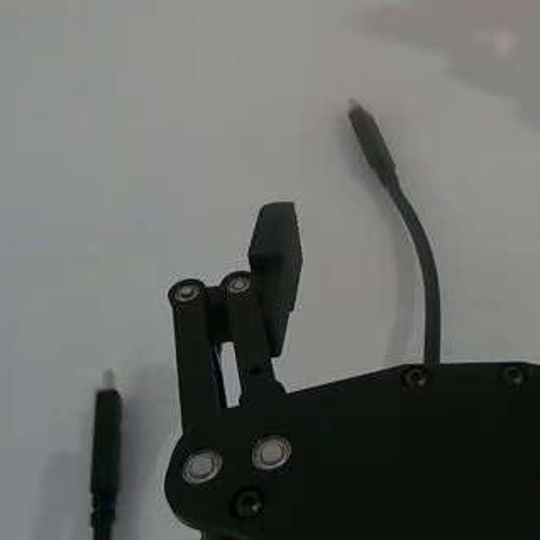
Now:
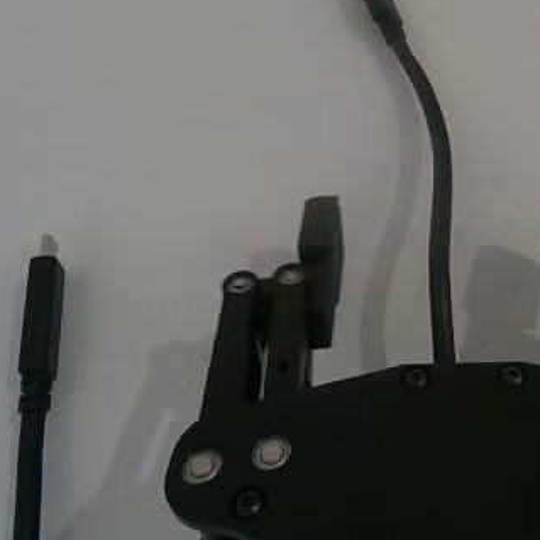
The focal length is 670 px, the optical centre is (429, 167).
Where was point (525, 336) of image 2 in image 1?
hidden
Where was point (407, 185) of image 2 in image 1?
[405, 316]
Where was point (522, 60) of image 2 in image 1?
[498, 197]
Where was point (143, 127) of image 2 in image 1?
[182, 275]
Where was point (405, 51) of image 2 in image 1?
[397, 191]
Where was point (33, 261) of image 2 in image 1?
[98, 395]
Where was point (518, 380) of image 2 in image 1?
on the gripper
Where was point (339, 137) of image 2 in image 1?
[347, 276]
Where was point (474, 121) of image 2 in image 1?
[460, 255]
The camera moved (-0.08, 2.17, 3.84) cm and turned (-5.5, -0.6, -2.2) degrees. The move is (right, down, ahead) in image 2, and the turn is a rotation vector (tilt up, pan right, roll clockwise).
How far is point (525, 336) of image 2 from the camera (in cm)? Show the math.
Match in image 1: hidden, so can't triangulate
Estimated depth ≈ 15.8 cm
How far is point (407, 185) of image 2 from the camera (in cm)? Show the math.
Match in image 1: (405, 316)
Lens distortion: small
With the camera's turn undone = (405, 316) rotated by (5.5, 0.6, 2.2) degrees = (408, 249)
Parallax in y = 249 − 185 = 64 px
Pixels from centre = 249 − 167 = 82 px
Depth = (focal length × move down − pixels from centre × move ahead) ÷ parallax = (670 × 2.17 − 82 × 3.84) ÷ 64 = (1453.9 − 314.88) ÷ 64 = 1139.02 ÷ 64 = 17.8 cm
